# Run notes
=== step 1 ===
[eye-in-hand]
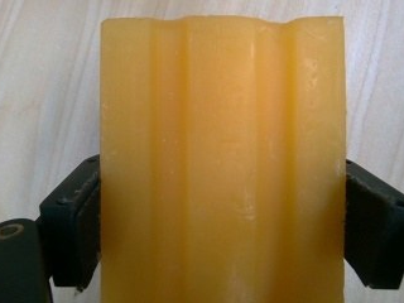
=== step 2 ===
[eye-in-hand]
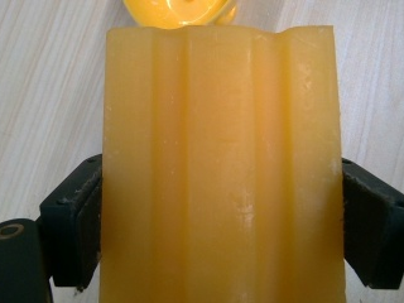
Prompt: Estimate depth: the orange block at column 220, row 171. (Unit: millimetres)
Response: Depth: 76 mm.

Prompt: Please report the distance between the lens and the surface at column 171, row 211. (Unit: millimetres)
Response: About 75 mm.

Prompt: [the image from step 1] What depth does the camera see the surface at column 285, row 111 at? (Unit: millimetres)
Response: About 76 mm from the camera.

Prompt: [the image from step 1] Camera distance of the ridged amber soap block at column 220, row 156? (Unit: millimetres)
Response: Depth: 73 mm.

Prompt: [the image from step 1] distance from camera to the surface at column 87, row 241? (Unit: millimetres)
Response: 71 mm, roughly.

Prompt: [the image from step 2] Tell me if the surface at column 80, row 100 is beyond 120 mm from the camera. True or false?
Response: true

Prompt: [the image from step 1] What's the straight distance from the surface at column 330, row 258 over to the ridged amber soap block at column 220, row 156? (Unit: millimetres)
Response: About 41 mm.

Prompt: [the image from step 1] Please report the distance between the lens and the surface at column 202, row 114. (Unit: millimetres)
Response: The camera is 73 mm from the surface at column 202, row 114.

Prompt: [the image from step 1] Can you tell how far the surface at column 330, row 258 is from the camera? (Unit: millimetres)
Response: 75 mm from the camera.

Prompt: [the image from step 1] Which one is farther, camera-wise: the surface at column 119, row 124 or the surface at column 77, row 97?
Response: The surface at column 77, row 97 sits farther back.

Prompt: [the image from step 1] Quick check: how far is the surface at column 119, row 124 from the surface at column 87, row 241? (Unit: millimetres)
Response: It comes to 32 mm.

